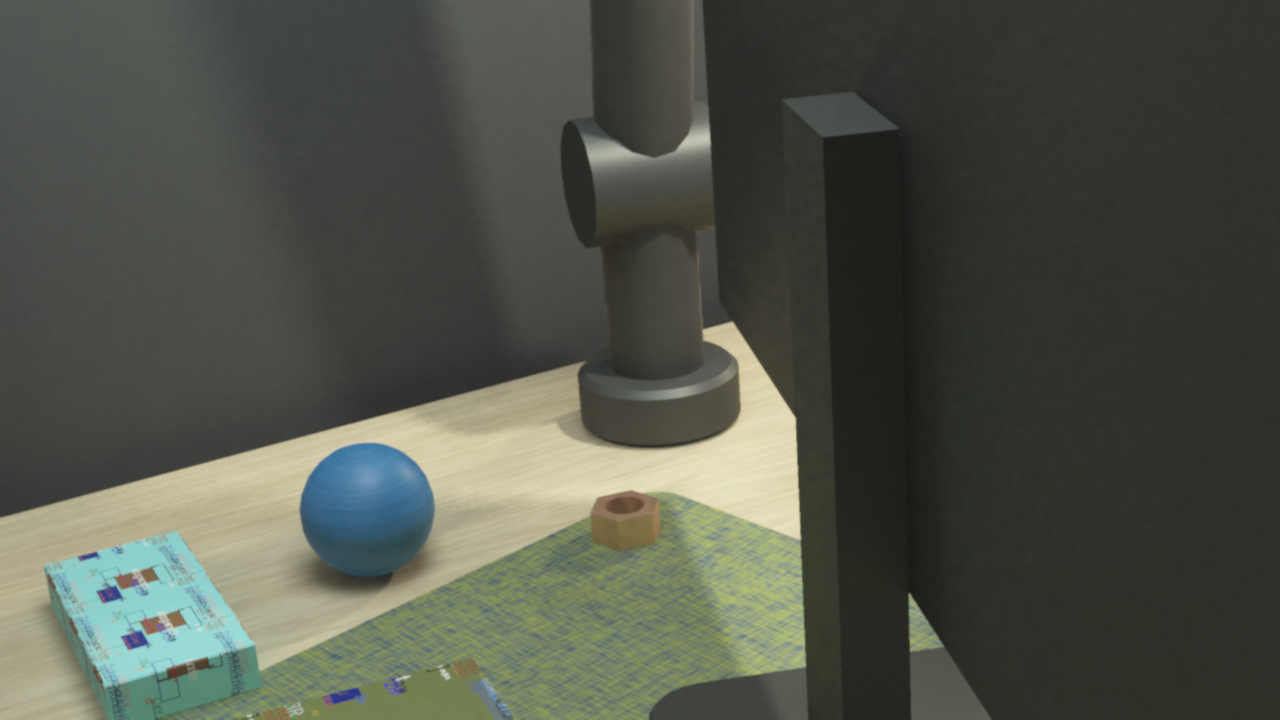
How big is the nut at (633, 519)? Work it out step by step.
True span: about 3.5 cm
Edge pixels: (591, 523), (659, 518)
Span in pixels = sqrt((659 - 591)^2 + (523 - 518)^2) = 68 px
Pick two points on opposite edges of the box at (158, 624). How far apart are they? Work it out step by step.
True span: about 7.0 cm
Edge pixels: (74, 649), (227, 604)
Span in pixels = sqrt((227 - 74)^2 + (649 - 604)^2) = 159 px
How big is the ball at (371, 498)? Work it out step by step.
True span: about 6.5 cm
Edge pixels: (342, 571), (392, 447)
Span in pixels = sqrt((392 - 342)^2 + (571 - 447)^2) = 134 px
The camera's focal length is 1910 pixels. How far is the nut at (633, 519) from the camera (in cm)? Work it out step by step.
Distance = focal length * true span / span in pixels = 1910 * 3.5 / 68 = 98.3 cm
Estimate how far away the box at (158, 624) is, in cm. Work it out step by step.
Distance = focal length * true span / span in pixels = 1910 * 7.0 / 159 = 84.1 cm
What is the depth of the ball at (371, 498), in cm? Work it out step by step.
Distance = focal length * true span / span in pixels = 1910 * 6.5 / 134 = 92.6 cm
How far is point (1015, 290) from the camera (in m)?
0.518
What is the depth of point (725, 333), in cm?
124.8
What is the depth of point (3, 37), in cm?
101.5
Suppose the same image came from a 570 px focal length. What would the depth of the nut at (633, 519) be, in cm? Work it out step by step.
Distance = focal length * true span / span in pixels = 570 * 3.5 / 68 = 29.3 cm
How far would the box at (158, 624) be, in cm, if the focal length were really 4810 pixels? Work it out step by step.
Distance = focal length * true span / span in pixels = 4810 * 7.0 / 159 = 211.8 cm
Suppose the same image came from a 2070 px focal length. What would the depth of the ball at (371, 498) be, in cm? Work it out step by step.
Distance = focal length * true span / span in pixels = 2070 * 6.5 / 134 = 100.4 cm
